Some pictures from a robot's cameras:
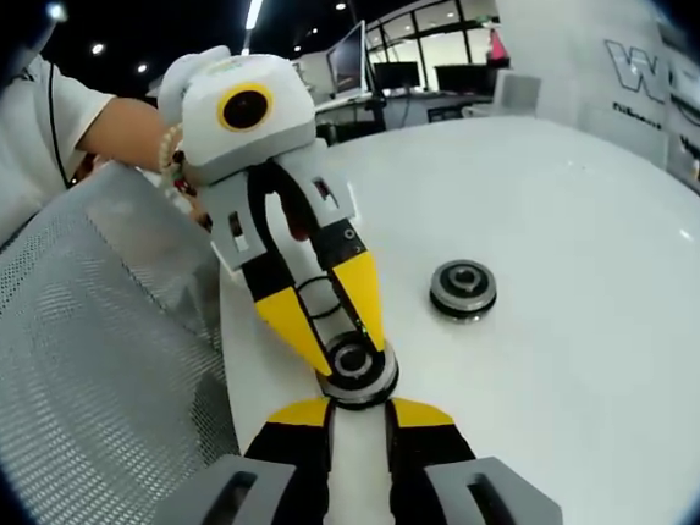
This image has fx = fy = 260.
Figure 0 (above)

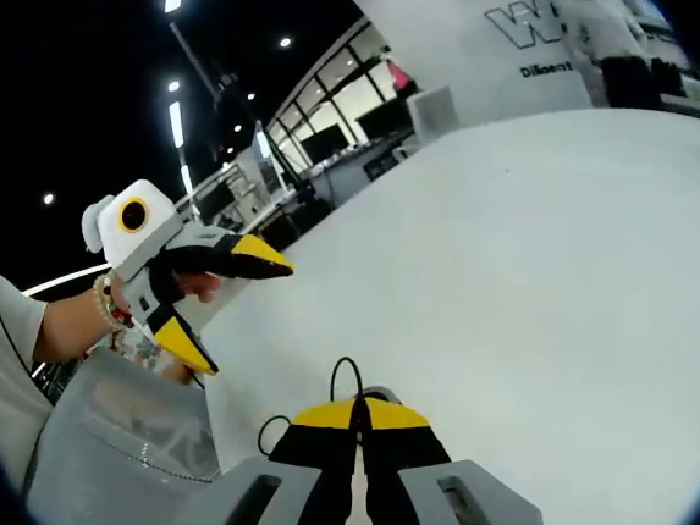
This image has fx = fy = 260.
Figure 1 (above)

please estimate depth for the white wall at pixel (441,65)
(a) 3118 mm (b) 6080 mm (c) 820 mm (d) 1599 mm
(d) 1599 mm

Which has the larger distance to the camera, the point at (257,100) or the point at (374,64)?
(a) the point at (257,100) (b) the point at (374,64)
(a) the point at (257,100)

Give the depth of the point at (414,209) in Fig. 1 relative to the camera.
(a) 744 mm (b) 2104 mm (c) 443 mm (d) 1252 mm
(c) 443 mm

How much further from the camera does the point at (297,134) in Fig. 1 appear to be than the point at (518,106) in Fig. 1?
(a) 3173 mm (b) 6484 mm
(a) 3173 mm

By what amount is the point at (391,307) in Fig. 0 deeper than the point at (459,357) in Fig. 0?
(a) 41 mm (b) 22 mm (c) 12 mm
(a) 41 mm

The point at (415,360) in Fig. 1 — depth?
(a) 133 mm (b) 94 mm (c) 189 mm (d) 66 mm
(c) 189 mm

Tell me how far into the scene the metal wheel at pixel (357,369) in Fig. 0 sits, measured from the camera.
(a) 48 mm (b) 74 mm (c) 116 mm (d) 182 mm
(c) 116 mm

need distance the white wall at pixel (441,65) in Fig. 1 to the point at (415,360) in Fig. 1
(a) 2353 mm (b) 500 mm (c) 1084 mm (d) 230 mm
(a) 2353 mm

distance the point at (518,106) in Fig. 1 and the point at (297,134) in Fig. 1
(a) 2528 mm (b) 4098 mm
(b) 4098 mm

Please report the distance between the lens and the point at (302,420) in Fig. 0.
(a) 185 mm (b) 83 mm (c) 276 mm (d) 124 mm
(b) 83 mm

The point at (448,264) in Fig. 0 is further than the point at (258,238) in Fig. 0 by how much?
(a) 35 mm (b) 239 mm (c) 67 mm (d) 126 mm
(a) 35 mm

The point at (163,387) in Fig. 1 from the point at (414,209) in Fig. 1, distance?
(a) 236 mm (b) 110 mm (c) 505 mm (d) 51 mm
(c) 505 mm

